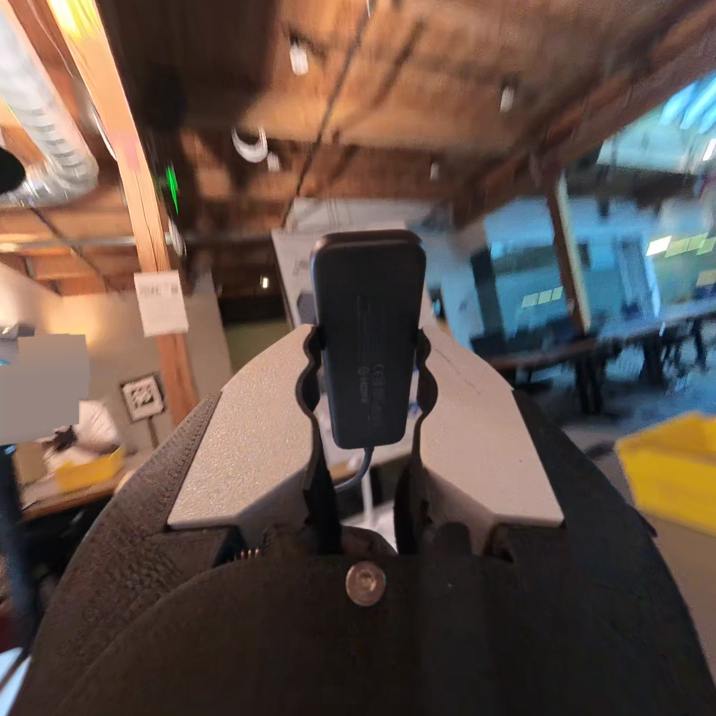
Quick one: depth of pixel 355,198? roughly 4.67 metres
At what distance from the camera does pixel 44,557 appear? roughly 1.48 metres
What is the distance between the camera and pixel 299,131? roughly 3.01 metres
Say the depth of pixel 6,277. roughly 4.22 metres
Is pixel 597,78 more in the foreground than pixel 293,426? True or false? false
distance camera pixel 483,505 roughly 0.06 metres
